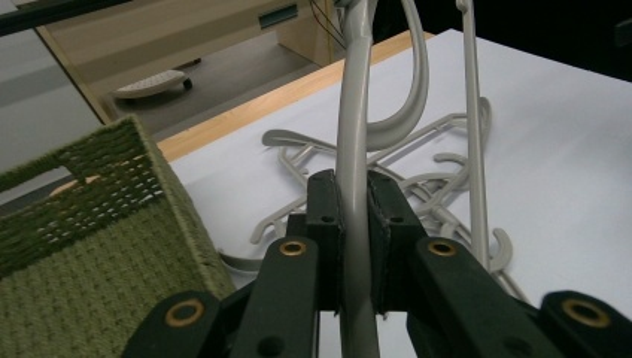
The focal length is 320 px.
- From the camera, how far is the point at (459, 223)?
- 333 millimeters
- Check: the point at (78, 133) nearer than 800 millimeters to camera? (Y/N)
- N
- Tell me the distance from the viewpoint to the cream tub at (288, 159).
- Cream tub not visible
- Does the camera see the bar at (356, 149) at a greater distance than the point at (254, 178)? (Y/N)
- N
